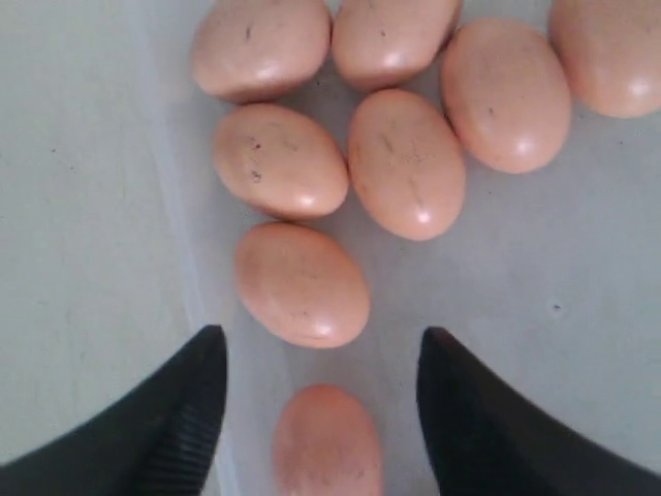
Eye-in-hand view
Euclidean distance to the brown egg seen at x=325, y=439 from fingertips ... 7.4 cm
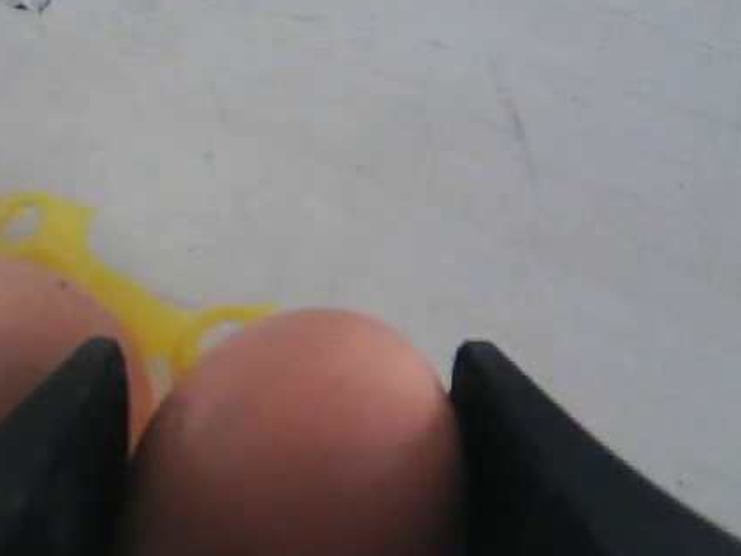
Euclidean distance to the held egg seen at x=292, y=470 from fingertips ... 2.9 cm
